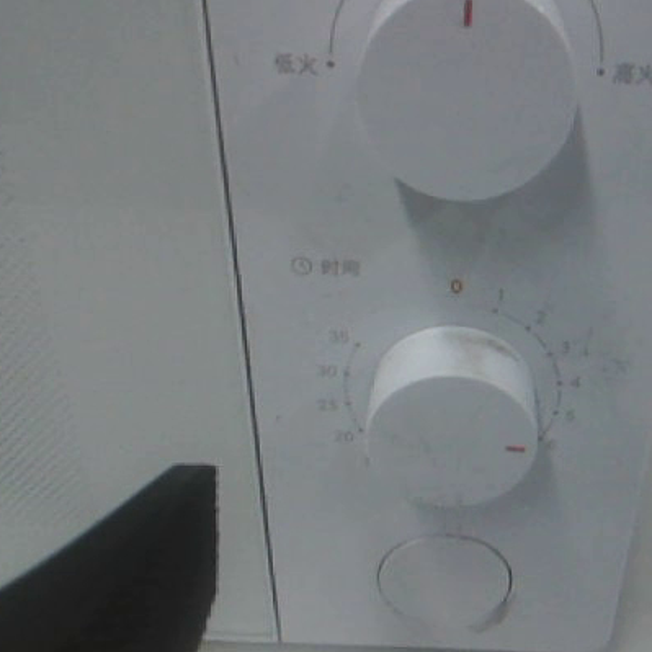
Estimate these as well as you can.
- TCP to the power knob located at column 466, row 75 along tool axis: 1.5 in.
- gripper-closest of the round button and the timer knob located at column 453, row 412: The timer knob.
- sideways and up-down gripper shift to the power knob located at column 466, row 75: Right by 0.2 in, then up by 2.4 in.
